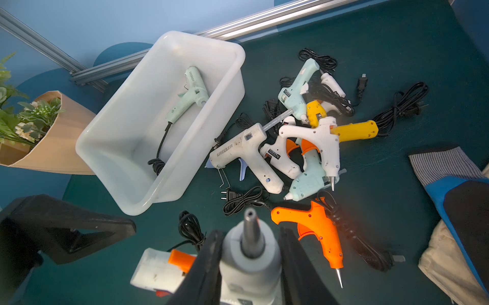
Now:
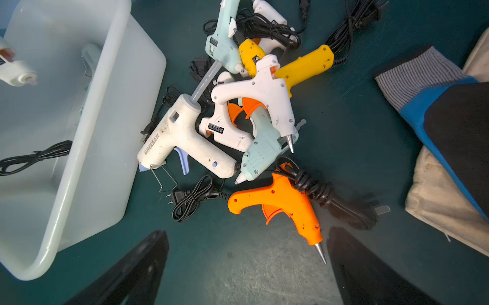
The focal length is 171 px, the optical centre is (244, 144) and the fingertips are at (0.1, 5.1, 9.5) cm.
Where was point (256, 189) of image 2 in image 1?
[296, 209]
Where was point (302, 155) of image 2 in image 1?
[338, 195]
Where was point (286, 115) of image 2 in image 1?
[335, 161]
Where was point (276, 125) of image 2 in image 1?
[325, 166]
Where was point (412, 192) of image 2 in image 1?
[426, 253]
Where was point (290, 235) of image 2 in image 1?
[315, 255]
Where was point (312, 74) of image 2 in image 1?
[358, 138]
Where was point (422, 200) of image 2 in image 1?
[434, 262]
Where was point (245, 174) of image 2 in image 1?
[293, 194]
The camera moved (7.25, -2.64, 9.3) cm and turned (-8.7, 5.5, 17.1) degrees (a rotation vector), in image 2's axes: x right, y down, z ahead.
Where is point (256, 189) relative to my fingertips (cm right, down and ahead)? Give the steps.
Same point in image 1: (296, 209)
Lens distortion: small
Corrected for the turn = (296, 209) rotated by (8.7, -5.5, -17.1) degrees = (289, 165)
Parallax in x = 289 - 256 = 33 px
Pixels from centre = 289 - 244 = 45 px
Depth = (focal length * move right - pixels from centre * move ahead) / parallax = (171 * 7.25 - 45 * 9.3) / 33 = (1239.75 - 418.5) / 33 = 821.25 / 33 = 24.9 cm
Right of the camera: about 1.8 cm
Down from the camera: about 6.1 cm
Offset = (right, down, depth) - fingertips = (1.8, 6.1, 24.9) - (0.1, 5.1, 9.5) = (1.7, 1.0, 15.4) cm
If I closed now, would that point be between the fingertips? no
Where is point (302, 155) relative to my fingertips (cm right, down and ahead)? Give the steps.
Same point in image 1: (338, 195)
Lens distortion: small
Corrected for the turn = (338, 195) rotated by (8.7, -5.5, -17.1) degrees = (322, 141)
Parallax in x = 322 - 302 = 20 px
Pixels from centre = 322 - 244 = 78 px
Depth = (focal length * move right - pixels from centre * move ahead) / parallax = (171 * 7.25 - 78 * 9.3) / 20 = (1239.75 - 725.4) / 20 = 514.35 / 20 = 25.7 cm
Right of the camera: about 8.8 cm
Down from the camera: about 1.5 cm
Offset = (right, down, depth) - fingertips = (8.8, 1.5, 25.7) - (0.1, 5.1, 9.5) = (8.7, -3.6, 16.2) cm
If I closed now, would that point be between the fingertips? no
